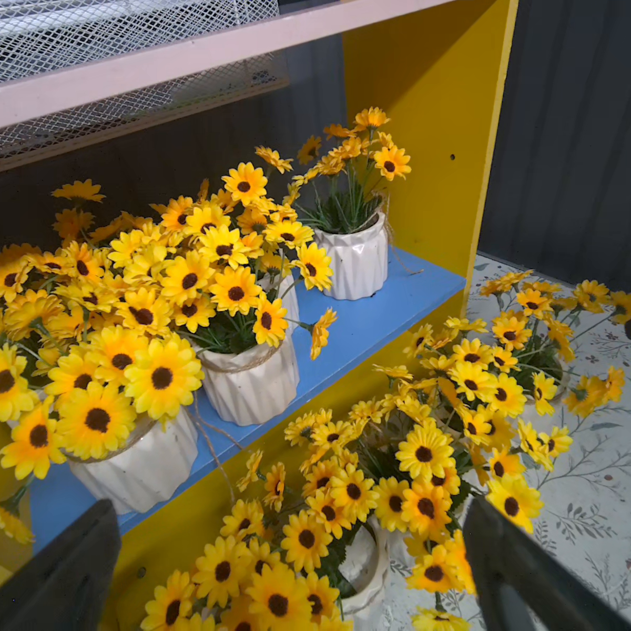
Prompt: How far to the left or right of where the gripper is pointing is the neighbour pot at pixel (248, 382) (centimeters)?
Response: 3.2 centimeters left, roughly.

Prompt: Is the white pot at pixel (357, 251) further left than the gripper is? (yes/no)
Response: No

Prompt: The blue board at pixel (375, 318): nearer than 10 centimeters to the end effector's fingertips? (yes/no)
Response: No

Prompt: How far must the end effector move forward until its tips are level with the neighbour pot at pixel (248, 382) (centimeters)?
Response: Roughly 17.0 centimeters ahead of the tips.

Prompt: Is the gripper going to be short of the white pot at pixel (357, 251) even after moving 70 centimeters in the direction it points? (yes/no)
Response: No

